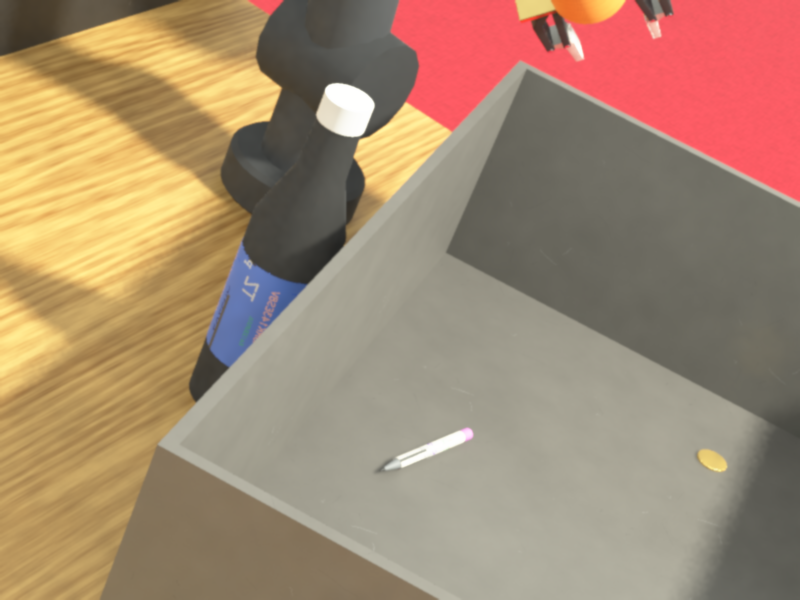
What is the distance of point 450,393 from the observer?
4.636 ft

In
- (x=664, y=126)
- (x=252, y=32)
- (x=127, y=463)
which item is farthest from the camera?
(x=664, y=126)

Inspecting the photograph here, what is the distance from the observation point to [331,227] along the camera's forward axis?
1235 mm

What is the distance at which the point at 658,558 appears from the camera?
1342mm

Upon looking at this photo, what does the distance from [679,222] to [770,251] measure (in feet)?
0.23

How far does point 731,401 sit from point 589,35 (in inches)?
104.88

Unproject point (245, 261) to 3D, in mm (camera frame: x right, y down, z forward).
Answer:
(-95, -24, 1252)

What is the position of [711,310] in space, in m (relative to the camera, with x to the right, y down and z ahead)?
(0.230, 0.008, 1.510)

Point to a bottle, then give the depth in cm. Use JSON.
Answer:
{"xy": [287, 236], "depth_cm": 123.0}

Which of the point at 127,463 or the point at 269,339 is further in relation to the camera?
the point at 127,463

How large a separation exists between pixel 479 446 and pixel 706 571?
17.1 centimetres

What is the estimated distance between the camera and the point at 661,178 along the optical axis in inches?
58.30

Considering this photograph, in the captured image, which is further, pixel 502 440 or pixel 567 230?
pixel 567 230

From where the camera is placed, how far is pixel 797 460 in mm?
1502

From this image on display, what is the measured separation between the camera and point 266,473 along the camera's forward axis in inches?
49.96

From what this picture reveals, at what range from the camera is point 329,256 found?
4.078 feet

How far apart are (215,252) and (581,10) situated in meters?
0.41

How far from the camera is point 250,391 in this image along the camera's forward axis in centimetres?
109.3
